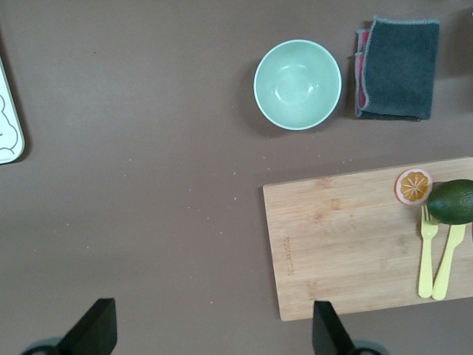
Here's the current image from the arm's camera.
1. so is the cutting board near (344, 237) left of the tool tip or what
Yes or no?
no
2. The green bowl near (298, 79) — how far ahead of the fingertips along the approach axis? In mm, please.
351mm
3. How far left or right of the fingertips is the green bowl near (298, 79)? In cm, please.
10.1cm to the right
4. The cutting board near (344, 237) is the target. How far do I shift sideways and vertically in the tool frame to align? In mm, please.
183mm to the right, 66mm down
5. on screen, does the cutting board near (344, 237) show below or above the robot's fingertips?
above
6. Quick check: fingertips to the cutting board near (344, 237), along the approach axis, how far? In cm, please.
36.9cm
